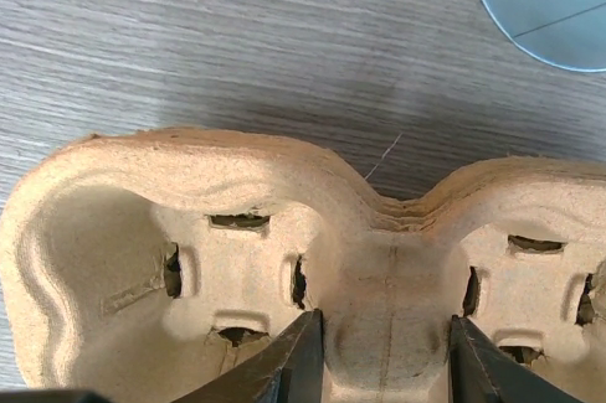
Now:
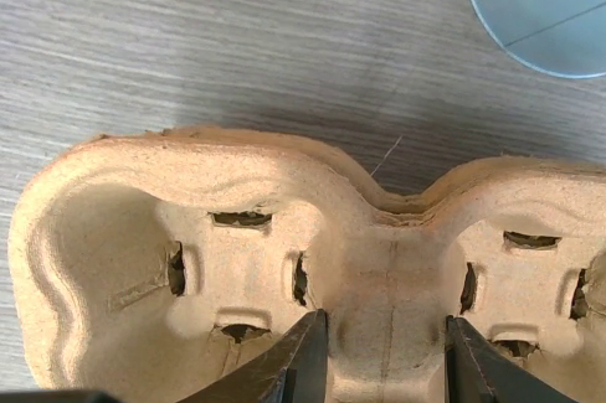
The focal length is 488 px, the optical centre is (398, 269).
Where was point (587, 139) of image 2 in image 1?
[600, 138]
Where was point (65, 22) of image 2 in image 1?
[34, 11]
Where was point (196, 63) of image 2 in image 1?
[179, 56]
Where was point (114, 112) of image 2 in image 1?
[92, 108]
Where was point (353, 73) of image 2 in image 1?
[348, 67]
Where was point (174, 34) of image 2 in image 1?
[154, 23]
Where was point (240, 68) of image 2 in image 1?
[226, 61]
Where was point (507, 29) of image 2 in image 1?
[515, 19]
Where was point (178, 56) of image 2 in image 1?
[159, 48]
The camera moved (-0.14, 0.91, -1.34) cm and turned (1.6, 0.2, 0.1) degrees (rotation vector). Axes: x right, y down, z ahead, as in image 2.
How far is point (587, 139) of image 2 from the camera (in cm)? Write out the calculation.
Match in image 1: (600, 138)
Lens distortion: small
Without the rotation = (600, 138) rotated by (-1.6, -0.2, -0.1) degrees = (596, 152)
Shift in y = 152 - 139 = 13 px
Pixels from centre = 152 - 269 = -117 px
Depth = (focal length * move down - pixels from centre * move ahead) / shift = (488 * 0.91 - (-117) * (-1.34)) / 13 = (444.08 - 156.78) / 13 = 287.3 / 13 = 22.1 cm
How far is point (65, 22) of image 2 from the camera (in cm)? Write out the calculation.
Match in image 1: (34, 11)
Lens distortion: small
Without the rotation = (34, 11) rotated by (-1.6, -0.2, -0.1) degrees = (36, 28)
Shift in x = 36 - 65 = -29 px
Pixels from centre = 36 - 398 = -362 px
Depth = (focal length * move right - pixels from centre * move ahead) / shift = (488 * (-0.14) - (-362) * (-1.34)) / (-29) = (-68.32 - 485.08) / (-29) = -553.4 / (-29) = 19.1 cm
